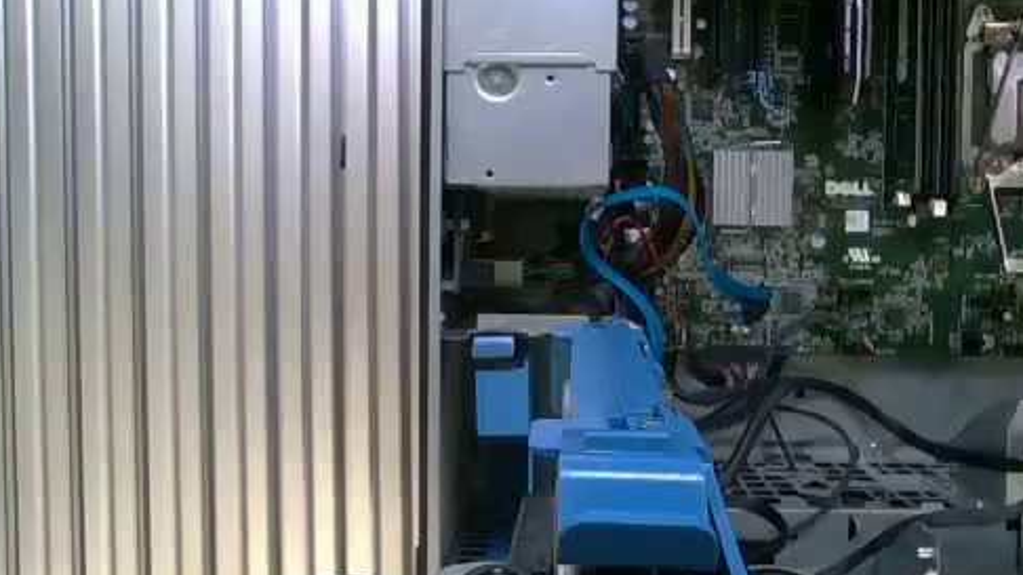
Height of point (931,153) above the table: 2.8 centimeters
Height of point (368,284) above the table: 0.0 centimeters
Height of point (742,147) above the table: 2.0 centimeters
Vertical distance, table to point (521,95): 16.4 centimeters
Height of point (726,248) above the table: 1.8 centimeters
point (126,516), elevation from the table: 0.0 centimeters
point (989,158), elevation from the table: 2.1 centimeters
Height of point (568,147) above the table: 16.3 centimeters
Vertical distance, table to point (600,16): 16.4 centimeters
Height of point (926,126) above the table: 2.9 centimeters
